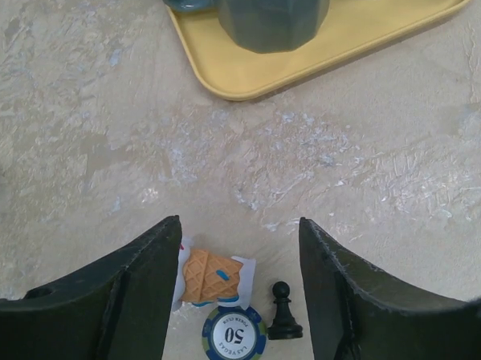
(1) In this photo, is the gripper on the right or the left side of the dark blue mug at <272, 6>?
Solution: left
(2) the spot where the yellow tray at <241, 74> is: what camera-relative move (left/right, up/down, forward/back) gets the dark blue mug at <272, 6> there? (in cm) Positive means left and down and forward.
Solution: 2.1, 3.1, 4.1
